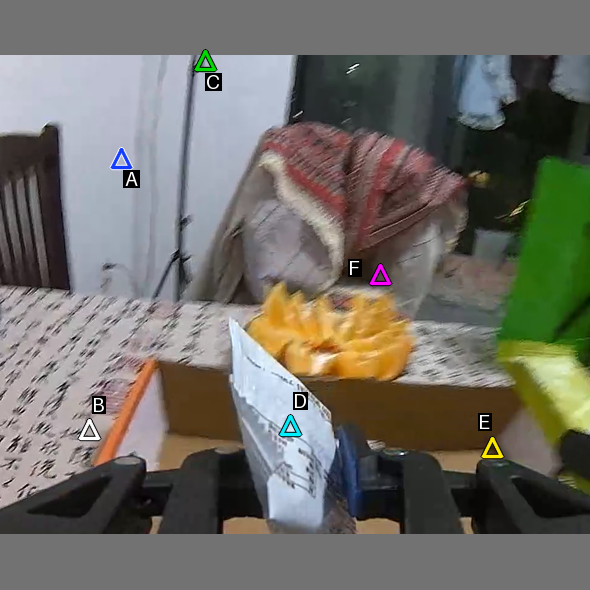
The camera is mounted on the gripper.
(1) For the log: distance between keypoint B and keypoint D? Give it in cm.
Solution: They're about 31.1cm apart.
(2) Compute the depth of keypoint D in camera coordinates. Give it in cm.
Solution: Approximately 10.4cm.
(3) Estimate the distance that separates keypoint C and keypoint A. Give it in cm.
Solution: Approximately 46.6cm.
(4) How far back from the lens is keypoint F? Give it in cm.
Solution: It's roughly 122.6cm from the lens.
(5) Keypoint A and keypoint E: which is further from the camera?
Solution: Keypoint A is the farther one.
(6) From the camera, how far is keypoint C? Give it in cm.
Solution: It's roughly 148.6cm from the lens.
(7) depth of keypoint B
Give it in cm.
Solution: It's 34.9cm away.
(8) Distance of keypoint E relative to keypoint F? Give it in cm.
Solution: I get 87.1cm.
